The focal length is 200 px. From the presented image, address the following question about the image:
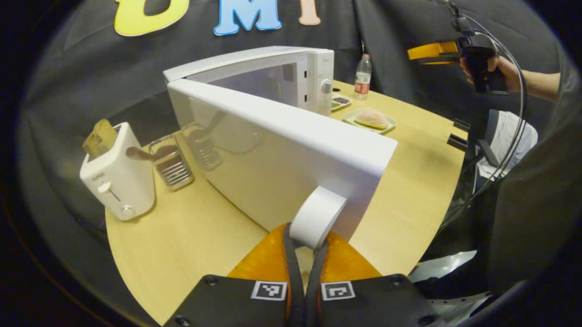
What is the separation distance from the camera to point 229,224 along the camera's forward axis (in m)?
0.347

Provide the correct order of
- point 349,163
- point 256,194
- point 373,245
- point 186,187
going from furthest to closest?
point 186,187 → point 373,245 → point 256,194 → point 349,163

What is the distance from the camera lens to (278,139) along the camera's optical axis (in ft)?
0.417

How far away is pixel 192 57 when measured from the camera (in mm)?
555

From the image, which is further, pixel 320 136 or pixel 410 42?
pixel 410 42

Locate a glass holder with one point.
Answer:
(172, 163)

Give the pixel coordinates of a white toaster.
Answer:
[116, 179]

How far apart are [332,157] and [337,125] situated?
28 millimetres

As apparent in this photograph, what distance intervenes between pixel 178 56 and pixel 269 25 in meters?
0.461

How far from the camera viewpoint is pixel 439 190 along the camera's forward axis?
374 mm

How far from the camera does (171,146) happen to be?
420 mm

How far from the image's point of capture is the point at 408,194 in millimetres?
380

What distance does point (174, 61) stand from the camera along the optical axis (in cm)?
50.9

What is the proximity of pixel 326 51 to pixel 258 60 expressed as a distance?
0.213m

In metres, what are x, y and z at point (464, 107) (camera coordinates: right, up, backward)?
(1.104, 0.373, -0.788)

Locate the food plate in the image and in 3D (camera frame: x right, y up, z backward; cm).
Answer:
(370, 120), at (27.1, 16.3, -59.6)

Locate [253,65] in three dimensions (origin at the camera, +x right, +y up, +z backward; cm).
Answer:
(-8.9, 24.4, -36.9)

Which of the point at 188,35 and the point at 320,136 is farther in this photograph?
the point at 188,35

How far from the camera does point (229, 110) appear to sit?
5.92 inches

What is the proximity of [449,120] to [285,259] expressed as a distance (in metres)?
0.945

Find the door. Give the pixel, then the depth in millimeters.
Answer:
(276, 148), 135 millimeters
